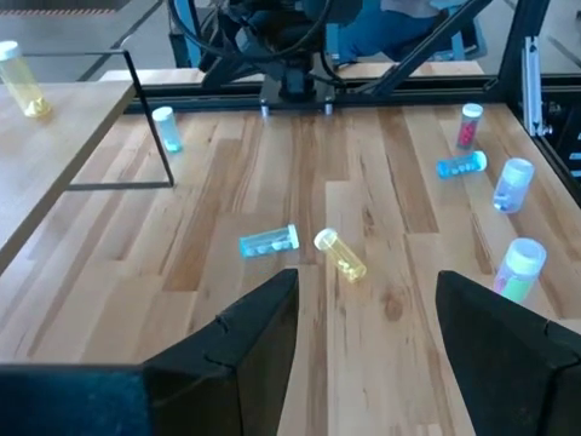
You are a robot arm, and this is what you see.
Query: Mirror the photo across its vertical centre line. From the yellow bottle at pixel (329, 244), which way is the white cap at pixel (4, 50) now, right or left?
Result: right
Query: If pixel rows were numbered from the bottom of the photo upward, which of the white cap at pixel (4, 50) or the yellow bottle at pixel (329, 244) would sit on a higher-numbered row?
Result: the white cap
Query: If a tool sweeps the white cap at pixel (4, 50) leftward in the camera image, does the white cap at pixel (4, 50) get closer to the yellow bottle at pixel (329, 244)?
Result: no
